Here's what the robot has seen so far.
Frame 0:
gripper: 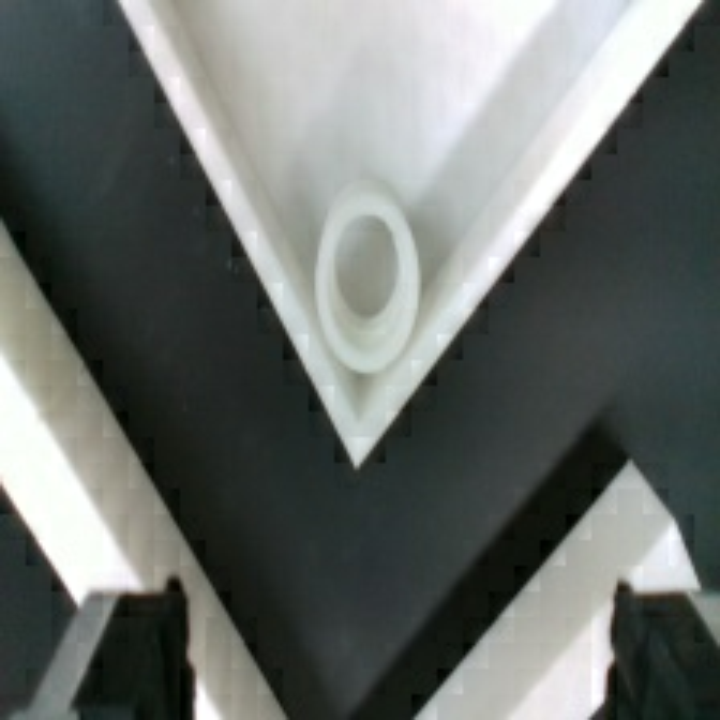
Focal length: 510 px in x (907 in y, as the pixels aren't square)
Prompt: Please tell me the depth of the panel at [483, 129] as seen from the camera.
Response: Approximately 18.1 centimetres.

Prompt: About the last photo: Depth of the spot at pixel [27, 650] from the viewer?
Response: Approximately 20.6 centimetres.

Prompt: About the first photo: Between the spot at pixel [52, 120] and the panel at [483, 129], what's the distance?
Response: Approximately 14.8 centimetres.

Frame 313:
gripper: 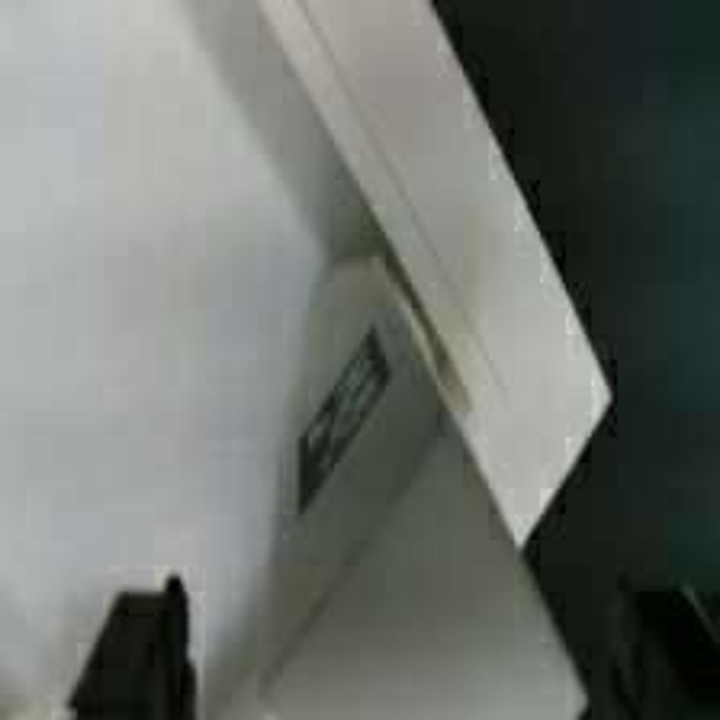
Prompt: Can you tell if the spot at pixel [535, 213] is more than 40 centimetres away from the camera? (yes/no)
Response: No.

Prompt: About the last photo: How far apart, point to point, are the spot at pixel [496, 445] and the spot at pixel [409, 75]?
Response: Approximately 5.6 centimetres.

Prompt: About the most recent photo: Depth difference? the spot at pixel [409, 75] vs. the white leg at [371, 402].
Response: Approximately 2.6 centimetres.

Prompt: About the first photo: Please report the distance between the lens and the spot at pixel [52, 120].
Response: Approximately 17.2 centimetres.

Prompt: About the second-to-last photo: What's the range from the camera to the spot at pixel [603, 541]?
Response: Approximately 19.1 centimetres.

